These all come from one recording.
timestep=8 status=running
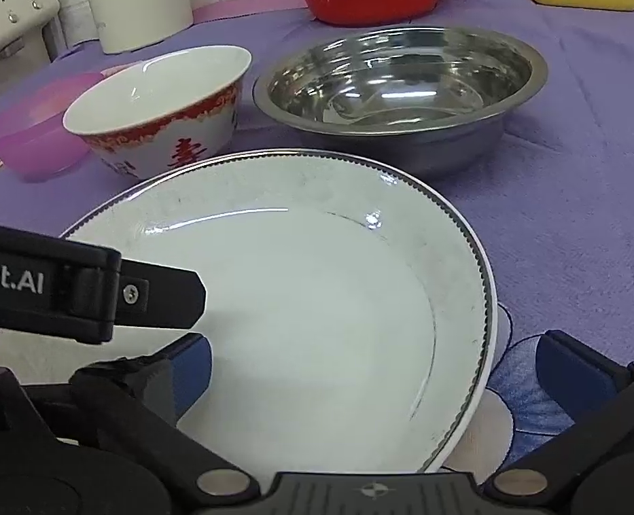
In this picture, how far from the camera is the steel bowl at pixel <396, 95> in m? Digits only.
0.267
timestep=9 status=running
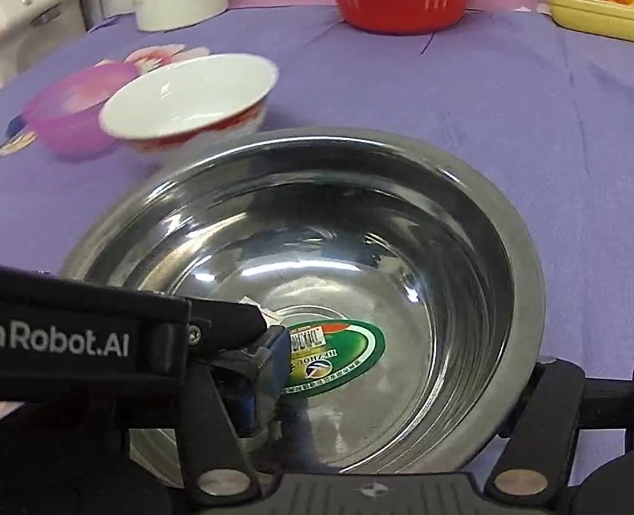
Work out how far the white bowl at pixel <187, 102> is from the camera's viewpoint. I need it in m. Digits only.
0.335
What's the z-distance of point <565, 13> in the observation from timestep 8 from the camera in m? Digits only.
0.402
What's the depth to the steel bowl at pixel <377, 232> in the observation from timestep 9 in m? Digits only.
0.164
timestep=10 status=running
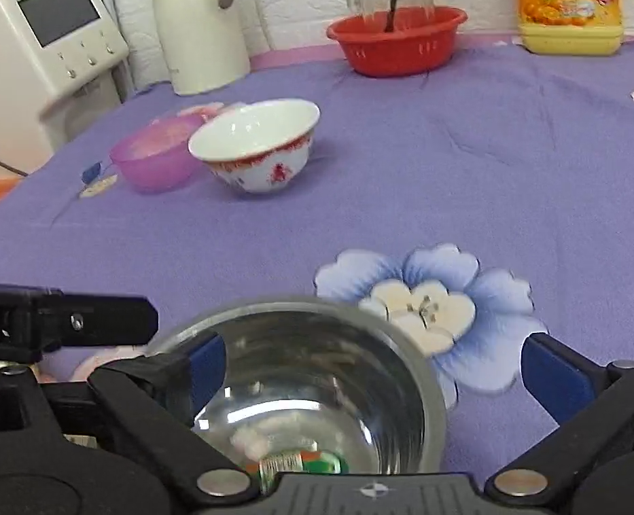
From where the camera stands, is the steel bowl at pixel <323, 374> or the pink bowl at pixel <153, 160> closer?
steel bowl
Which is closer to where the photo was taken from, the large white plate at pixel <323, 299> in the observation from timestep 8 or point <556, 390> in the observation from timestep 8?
point <556, 390> in the observation from timestep 8
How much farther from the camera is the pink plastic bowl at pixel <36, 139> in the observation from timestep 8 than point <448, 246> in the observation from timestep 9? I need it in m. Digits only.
0.136
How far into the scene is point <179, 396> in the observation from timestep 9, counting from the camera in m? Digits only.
0.085
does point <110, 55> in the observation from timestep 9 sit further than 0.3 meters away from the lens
Yes
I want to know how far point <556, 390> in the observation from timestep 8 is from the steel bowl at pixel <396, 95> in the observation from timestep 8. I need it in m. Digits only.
0.202
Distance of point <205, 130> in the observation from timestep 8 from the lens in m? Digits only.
0.243
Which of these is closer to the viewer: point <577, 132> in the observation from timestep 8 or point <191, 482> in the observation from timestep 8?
point <191, 482> in the observation from timestep 8
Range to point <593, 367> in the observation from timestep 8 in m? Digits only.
0.092
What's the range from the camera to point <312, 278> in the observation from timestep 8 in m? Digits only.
0.170
